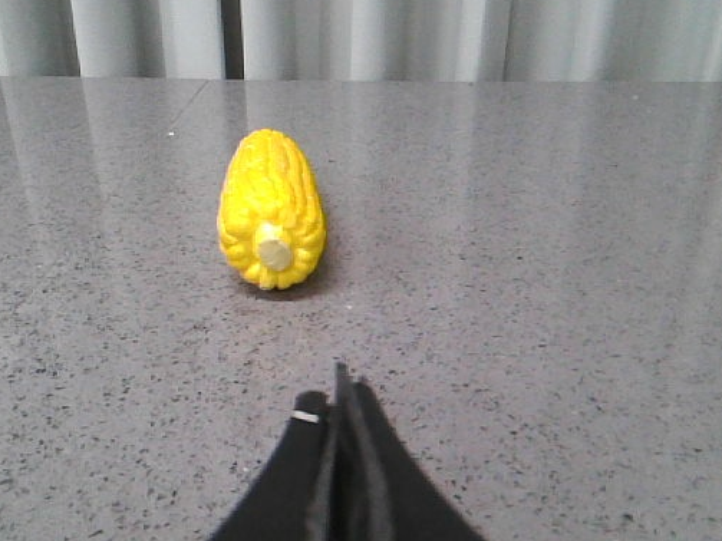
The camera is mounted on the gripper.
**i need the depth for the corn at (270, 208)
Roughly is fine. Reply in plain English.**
Close to 308 mm.

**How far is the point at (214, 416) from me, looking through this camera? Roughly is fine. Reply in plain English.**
Estimated at 248 mm.

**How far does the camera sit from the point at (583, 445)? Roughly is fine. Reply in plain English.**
The camera is 243 mm from the point at (583, 445).

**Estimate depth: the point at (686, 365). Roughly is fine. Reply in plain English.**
Its depth is about 287 mm.

